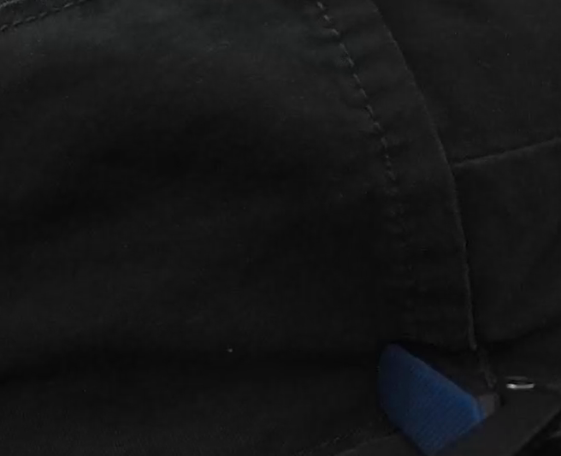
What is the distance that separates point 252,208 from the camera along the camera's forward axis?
0.133 m

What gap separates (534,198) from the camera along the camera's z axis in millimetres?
143

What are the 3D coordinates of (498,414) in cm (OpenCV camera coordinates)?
(3.4, 2.9, 9.3)

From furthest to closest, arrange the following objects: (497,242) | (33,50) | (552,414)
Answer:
(497,242) → (33,50) → (552,414)

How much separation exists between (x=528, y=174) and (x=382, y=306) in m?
0.046

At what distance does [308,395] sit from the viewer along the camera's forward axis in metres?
0.138

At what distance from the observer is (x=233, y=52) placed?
126 millimetres

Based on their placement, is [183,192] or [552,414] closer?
[552,414]

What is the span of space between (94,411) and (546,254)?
10.9 centimetres

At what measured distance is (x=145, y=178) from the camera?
0.129m

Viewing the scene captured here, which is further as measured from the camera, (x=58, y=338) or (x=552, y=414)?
(x=58, y=338)

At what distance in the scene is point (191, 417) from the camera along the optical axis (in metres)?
0.134

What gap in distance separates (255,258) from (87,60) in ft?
0.175

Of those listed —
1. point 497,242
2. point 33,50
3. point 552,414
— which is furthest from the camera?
point 497,242

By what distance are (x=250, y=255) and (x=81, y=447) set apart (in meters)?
0.056

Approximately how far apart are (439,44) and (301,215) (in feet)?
0.165

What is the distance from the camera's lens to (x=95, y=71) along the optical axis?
0.122 m

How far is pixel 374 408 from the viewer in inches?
5.50

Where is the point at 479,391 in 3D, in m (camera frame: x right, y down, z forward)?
(0.036, 0.029, 0.107)

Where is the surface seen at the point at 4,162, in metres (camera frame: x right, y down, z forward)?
(-0.056, -0.013, 0.123)

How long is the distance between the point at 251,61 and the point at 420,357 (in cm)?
6.9

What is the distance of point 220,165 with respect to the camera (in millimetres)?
130

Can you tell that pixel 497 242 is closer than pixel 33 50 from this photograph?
No
